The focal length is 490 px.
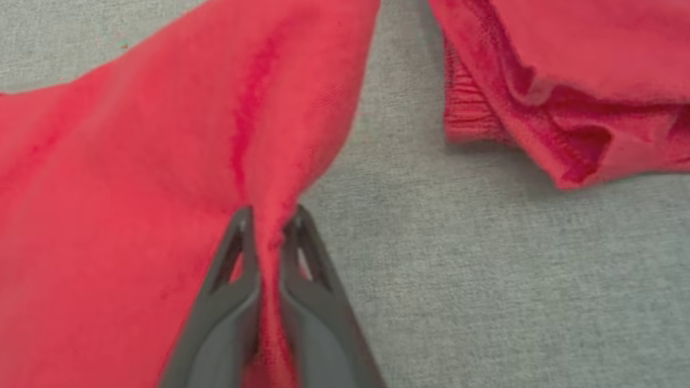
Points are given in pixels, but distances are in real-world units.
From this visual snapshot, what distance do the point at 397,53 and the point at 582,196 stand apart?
0.092 meters

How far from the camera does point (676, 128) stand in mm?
190

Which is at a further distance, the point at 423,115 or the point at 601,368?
the point at 423,115

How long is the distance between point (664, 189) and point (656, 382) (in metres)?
0.069

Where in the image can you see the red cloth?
(115, 222)

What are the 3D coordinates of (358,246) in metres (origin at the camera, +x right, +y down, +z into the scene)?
(0.005, 0.020, 0.189)

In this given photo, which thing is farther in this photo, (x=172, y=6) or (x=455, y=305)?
(x=172, y=6)

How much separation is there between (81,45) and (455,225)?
197 mm

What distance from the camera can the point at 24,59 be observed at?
0.734ft

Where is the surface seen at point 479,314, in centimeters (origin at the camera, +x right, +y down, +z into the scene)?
(4.6, 4.2, 18.2)

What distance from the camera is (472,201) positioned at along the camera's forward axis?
0.196 metres

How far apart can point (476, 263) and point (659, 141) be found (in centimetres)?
7.2

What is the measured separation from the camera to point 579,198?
0.197m

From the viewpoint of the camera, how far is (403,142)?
20.5 centimetres

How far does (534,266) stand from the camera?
0.616ft

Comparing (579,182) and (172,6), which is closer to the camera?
(579,182)

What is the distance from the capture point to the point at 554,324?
181 mm

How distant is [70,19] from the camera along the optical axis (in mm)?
234
